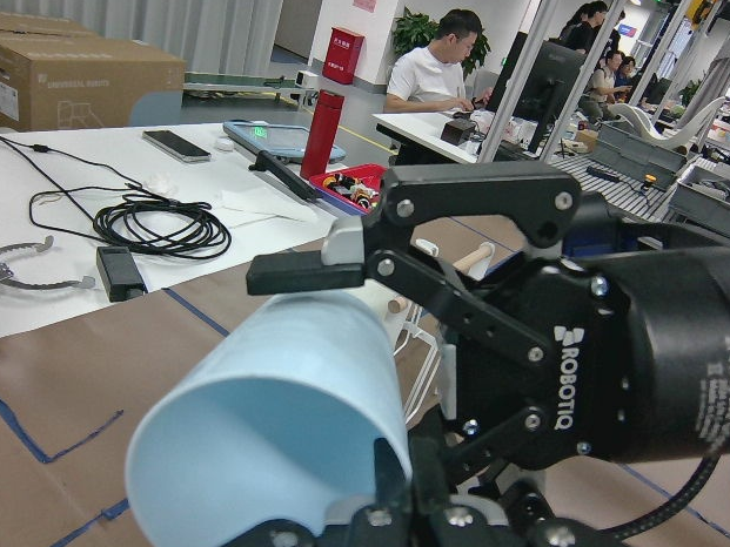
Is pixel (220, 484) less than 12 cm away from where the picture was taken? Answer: No.
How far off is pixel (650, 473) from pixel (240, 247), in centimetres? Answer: 73.5 cm.
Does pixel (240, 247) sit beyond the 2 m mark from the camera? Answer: No.
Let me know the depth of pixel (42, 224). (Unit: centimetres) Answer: 87.9 cm.
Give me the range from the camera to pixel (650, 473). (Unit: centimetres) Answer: 67.2 cm.
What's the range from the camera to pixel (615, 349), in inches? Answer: 6.8 in.
